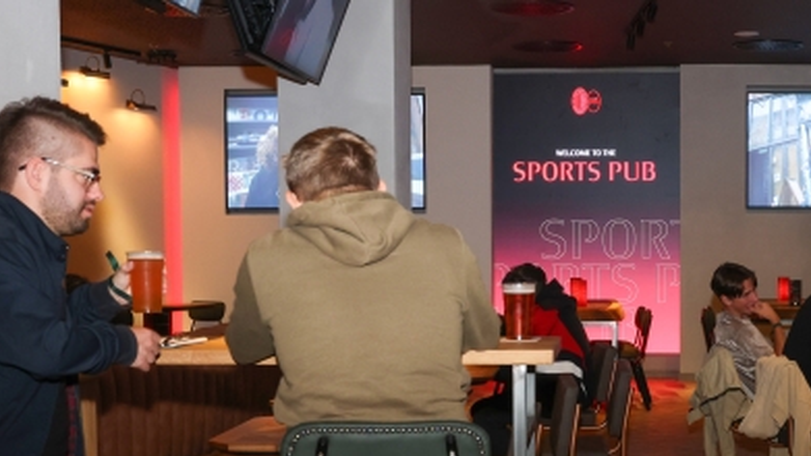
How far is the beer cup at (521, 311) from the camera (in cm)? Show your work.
Endpoints: (519, 282), (519, 340)
Real span: about 15.6 cm
Apparent span = 340 - 282 = 58 px
Focal length: about 1390 px
Distance = focal length * real span / apparent span = 1390 * 15.6 / 58 = 373.9 cm
